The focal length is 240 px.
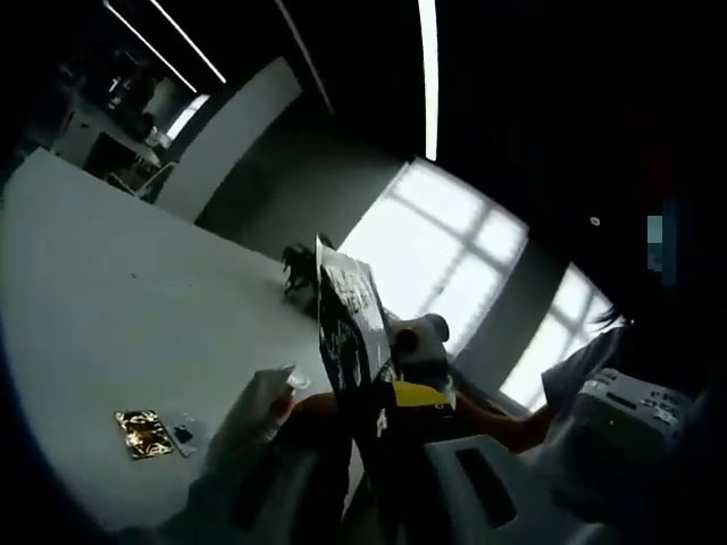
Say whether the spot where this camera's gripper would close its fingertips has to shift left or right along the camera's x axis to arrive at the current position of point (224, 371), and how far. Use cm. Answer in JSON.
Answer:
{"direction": "left", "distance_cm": 26.9}

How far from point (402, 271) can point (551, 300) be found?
1.83 metres

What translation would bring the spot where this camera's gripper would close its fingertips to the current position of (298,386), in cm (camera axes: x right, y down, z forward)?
(-7.6, 7.7, 11.5)

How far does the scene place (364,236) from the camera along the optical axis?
269.8 cm

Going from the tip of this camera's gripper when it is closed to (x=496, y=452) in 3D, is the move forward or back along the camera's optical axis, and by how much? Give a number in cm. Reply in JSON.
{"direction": "back", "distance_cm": 8.1}

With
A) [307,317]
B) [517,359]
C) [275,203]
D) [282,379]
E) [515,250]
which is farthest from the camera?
[275,203]

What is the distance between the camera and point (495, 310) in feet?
7.60

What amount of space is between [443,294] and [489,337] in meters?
0.70

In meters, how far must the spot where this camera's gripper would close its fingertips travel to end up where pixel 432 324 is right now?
0.15

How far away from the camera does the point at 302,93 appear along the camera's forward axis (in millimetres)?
2538

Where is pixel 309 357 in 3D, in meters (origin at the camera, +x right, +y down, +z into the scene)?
(-0.185, 0.265, 0.706)

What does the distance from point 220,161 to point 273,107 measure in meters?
0.95

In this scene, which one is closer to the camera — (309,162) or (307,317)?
(307,317)

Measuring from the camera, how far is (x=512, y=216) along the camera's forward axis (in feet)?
8.06

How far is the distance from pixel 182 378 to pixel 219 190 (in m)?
3.68

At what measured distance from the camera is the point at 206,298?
54.1cm

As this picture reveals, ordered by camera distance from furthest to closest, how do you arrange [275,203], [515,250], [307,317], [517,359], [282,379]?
[275,203] → [515,250] → [517,359] → [307,317] → [282,379]

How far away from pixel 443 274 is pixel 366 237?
945 millimetres

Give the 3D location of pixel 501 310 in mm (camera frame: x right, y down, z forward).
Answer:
(1438, 414, 2303)

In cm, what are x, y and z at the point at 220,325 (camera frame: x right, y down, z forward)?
(-35.8, 12.8, 49.5)

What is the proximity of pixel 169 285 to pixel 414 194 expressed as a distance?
8.698 feet

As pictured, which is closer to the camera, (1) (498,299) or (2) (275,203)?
(1) (498,299)

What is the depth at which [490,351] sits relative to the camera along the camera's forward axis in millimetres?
2250

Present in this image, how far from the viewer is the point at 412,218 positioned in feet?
8.70

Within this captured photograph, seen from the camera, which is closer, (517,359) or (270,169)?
(517,359)

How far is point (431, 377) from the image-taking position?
0.21m

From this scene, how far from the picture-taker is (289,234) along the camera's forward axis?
281.0cm
